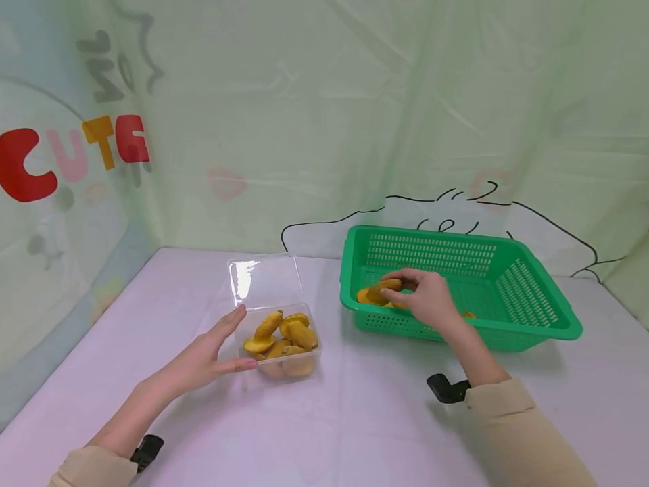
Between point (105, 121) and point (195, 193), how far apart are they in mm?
212

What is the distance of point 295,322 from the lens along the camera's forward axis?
0.528m

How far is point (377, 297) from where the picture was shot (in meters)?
0.537

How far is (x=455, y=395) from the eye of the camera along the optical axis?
41.7cm

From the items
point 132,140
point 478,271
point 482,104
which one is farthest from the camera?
point 478,271

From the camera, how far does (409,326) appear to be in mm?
545

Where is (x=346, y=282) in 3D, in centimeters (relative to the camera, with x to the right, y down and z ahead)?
(3.7, 7.3, 55.2)

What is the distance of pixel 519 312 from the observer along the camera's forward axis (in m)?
0.616

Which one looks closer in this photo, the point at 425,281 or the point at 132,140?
the point at 425,281

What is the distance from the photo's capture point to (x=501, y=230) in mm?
710

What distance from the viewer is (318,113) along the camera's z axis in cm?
54.9

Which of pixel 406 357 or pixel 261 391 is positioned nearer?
pixel 261 391

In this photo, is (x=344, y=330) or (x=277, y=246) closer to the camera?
(x=344, y=330)

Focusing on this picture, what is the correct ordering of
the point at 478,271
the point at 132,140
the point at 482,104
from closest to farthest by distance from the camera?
the point at 482,104
the point at 132,140
the point at 478,271

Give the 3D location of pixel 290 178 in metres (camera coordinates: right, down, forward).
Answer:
(-0.070, -0.144, 0.648)

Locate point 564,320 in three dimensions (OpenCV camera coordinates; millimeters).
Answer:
(351, 125, 510)

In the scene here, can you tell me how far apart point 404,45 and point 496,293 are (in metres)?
0.526

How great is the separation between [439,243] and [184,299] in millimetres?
545

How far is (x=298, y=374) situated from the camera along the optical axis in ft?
1.637

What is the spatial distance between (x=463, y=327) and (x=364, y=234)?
12.63 inches

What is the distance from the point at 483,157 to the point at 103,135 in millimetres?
650

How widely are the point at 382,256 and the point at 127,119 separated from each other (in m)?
0.598

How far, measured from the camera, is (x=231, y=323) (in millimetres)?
460
